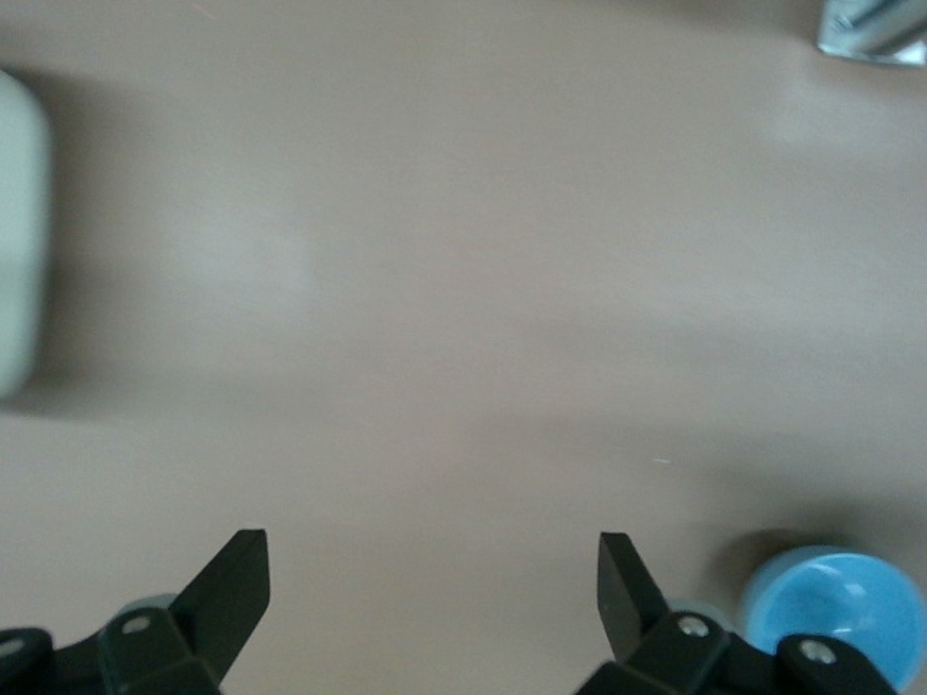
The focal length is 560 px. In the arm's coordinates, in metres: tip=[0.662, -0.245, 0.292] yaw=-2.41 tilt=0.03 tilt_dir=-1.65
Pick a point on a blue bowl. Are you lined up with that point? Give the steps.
Blue bowl: at (819, 590)
Where the gripper would land: (448, 407)
Error right in the picture ≈ 0.295 m
Error up in the picture ≈ -0.151 m
Picture right, in the arm's axes = (cos(yaw), sin(yaw)) = (cos(-2.41), sin(-2.41)) = (-0.744, -0.668)
Picture up, in the arm's axes = (-sin(yaw), cos(yaw)) = (0.668, -0.744)
Move = error right · picture right + error up · picture up = 0.295 · (-0.744, -0.668) + (-0.151) · (0.668, -0.744) = (-0.320, -0.085) m
Goal = tip + move = (0.662, -0.245) + (-0.320, -0.085) = (0.342, -0.330) m
Length of the move = √((-0.320)² + (-0.085)²) = 0.331 m
Lined up (within 0.02 m)? 0.331 ≥ 0.02, so no
